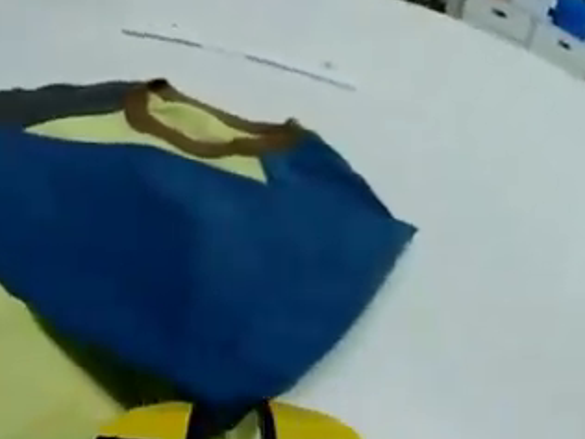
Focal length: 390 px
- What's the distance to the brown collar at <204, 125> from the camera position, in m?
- About 0.260 meters.
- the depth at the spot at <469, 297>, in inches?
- About 7.7 inches.
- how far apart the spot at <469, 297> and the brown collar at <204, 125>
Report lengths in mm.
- About 200 millimeters.
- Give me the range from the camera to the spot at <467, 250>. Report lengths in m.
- About 0.221 meters.
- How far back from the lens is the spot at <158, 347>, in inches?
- About 5.1 inches.
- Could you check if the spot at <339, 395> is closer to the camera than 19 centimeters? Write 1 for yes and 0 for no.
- 1
